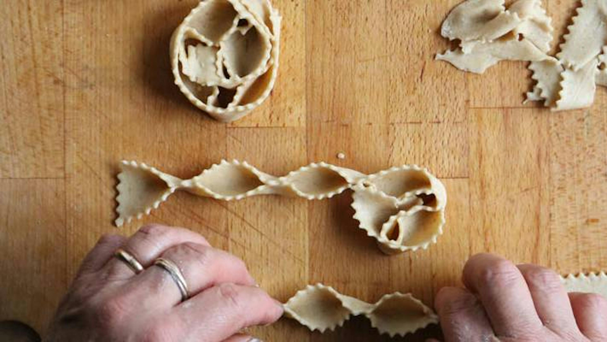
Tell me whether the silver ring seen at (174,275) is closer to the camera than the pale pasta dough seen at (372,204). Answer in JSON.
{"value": true}
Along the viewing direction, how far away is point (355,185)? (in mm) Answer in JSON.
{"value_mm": 520}
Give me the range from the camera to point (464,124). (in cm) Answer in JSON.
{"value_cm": 53.2}
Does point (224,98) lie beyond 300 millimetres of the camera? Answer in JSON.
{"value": true}
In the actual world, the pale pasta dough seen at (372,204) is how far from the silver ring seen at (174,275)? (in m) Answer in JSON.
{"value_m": 0.133}
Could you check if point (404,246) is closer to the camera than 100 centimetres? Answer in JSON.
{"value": true}
